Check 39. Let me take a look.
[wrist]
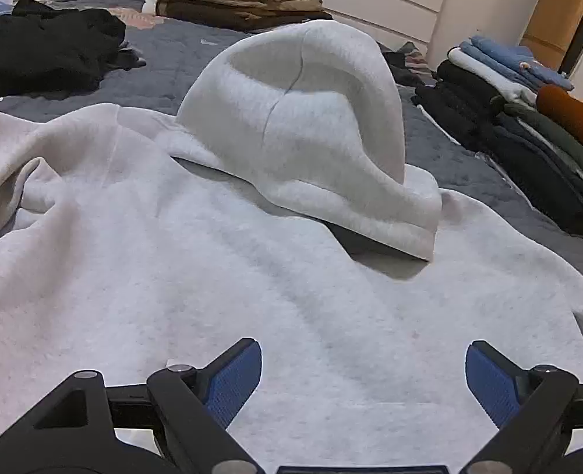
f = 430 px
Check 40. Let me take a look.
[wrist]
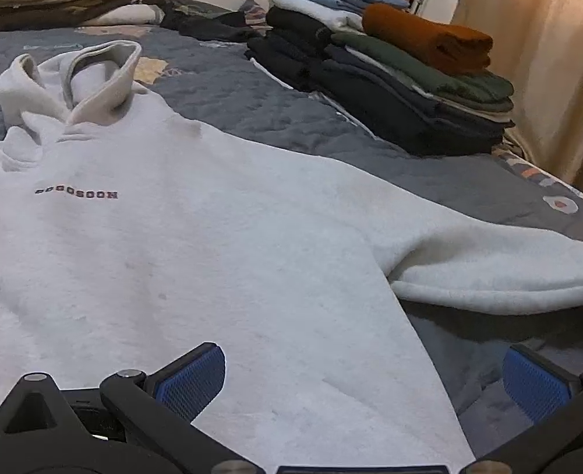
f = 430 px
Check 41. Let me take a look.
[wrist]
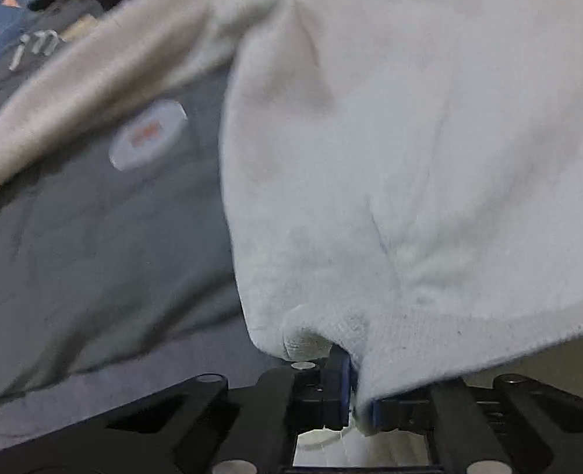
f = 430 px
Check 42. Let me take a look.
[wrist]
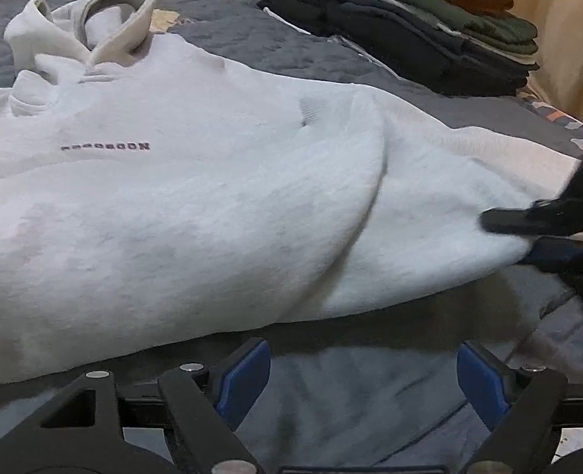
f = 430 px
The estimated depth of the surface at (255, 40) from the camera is 71.9 centimetres.
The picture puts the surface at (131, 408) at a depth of 9.3 centimetres.
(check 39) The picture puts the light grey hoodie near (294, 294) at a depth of 30.9 centimetres.
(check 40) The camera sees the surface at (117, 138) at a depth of 42.6 centimetres.
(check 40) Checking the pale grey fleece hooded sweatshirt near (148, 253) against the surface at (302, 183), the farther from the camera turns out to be the surface at (302, 183).
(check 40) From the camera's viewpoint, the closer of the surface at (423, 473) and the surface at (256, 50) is the surface at (423, 473).
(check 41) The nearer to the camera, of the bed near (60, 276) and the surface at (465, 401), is the surface at (465, 401).
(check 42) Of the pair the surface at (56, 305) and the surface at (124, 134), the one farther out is the surface at (124, 134).
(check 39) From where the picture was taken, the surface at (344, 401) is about 25.3 centimetres away.
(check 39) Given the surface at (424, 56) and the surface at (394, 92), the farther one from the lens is the surface at (424, 56).
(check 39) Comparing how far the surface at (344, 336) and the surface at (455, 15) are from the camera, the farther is the surface at (455, 15).
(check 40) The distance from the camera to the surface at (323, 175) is 44.7 centimetres.
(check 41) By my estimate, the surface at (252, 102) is 26.2 centimetres from the camera.
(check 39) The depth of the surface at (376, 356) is 27.3 centimetres.
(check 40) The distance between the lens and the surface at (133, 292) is 27.6 centimetres.
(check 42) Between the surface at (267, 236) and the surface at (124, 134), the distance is 21.2 centimetres.
